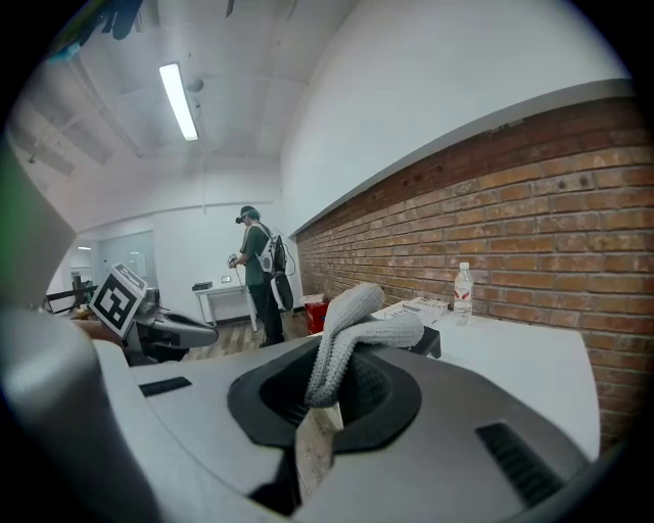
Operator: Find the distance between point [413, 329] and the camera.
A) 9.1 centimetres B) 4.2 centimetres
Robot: A
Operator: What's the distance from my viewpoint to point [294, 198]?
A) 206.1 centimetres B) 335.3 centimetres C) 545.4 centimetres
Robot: A
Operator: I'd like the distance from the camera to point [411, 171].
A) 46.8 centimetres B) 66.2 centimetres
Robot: B
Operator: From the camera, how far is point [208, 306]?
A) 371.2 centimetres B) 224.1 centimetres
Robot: B
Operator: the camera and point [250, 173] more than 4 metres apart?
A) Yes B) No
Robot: B
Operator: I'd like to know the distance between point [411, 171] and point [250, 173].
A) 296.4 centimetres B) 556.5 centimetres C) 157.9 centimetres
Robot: A
